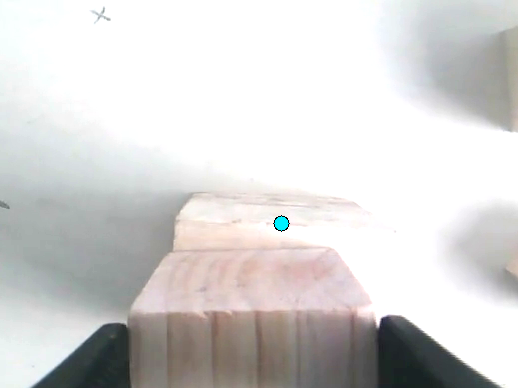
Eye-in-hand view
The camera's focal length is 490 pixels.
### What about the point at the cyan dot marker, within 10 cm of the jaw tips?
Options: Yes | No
Yes

